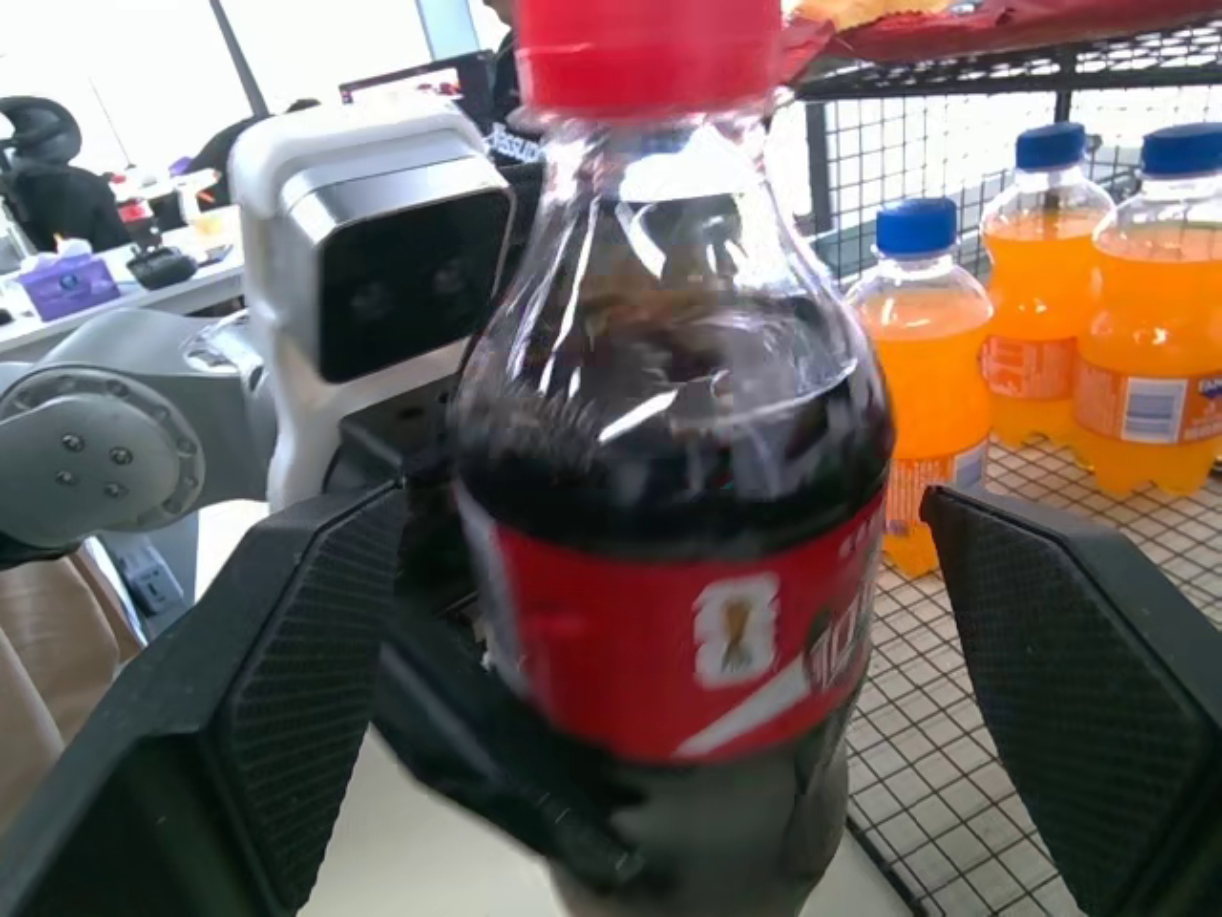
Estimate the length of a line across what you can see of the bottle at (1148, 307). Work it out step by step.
True span ~ 14.9 cm
Endpoints: (1148, 136), (1148, 480)
Span in the image = 480 - 136 = 344 px
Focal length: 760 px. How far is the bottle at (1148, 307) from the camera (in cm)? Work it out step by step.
Distance = focal length * true span / span in the image = 760 * 14.9 / 344 = 32.9 cm
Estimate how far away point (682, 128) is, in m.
0.08
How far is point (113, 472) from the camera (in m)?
0.21
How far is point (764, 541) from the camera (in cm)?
8.9
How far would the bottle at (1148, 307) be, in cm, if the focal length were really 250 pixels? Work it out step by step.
Distance = focal length * true span / span in the image = 250 * 14.9 / 344 = 10.8 cm
